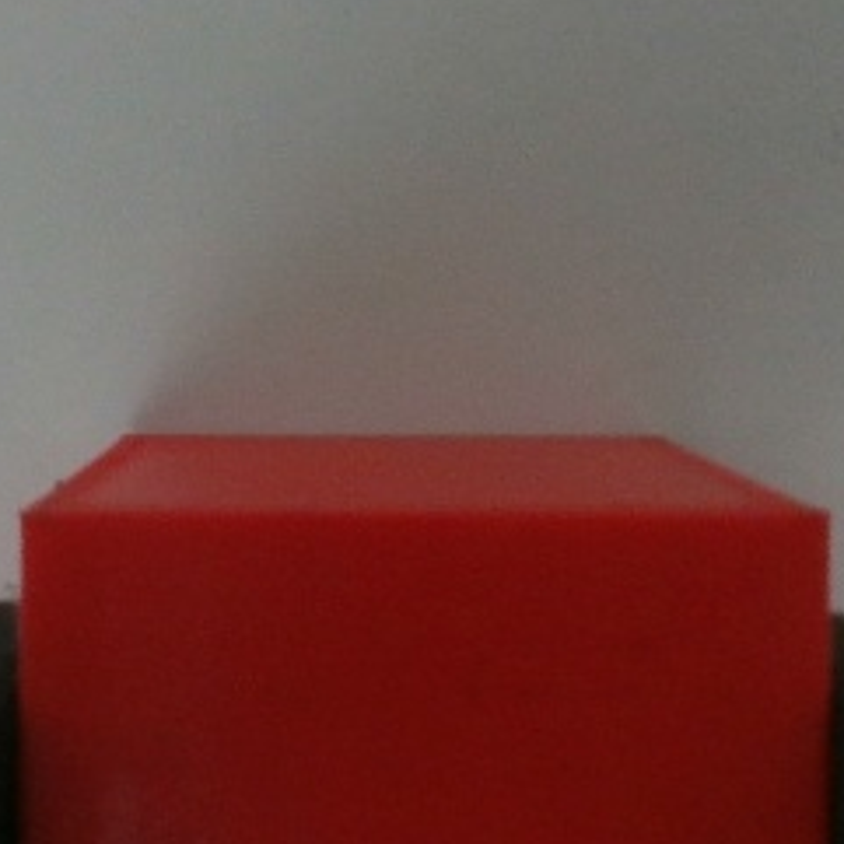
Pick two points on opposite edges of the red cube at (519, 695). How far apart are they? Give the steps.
Real size ≈ 5.2 cm
Edges: (22, 695), (828, 695)
Size in the image = 828 - 22 = 806 px
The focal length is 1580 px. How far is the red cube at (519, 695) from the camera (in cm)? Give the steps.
Distance = focal length · real size / size in the image = 1580 · 5.2 / 806 = 10.2 cm
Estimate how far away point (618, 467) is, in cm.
12.3
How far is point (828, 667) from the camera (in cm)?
10.5
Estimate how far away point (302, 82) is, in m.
0.14
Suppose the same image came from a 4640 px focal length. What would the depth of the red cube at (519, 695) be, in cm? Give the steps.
Distance = focal length · real size / size in the image = 4640 · 5.2 / 806 = 29.9 cm
